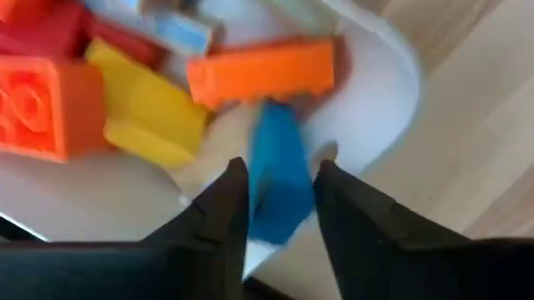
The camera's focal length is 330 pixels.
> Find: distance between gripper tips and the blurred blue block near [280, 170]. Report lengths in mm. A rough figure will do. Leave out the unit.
6
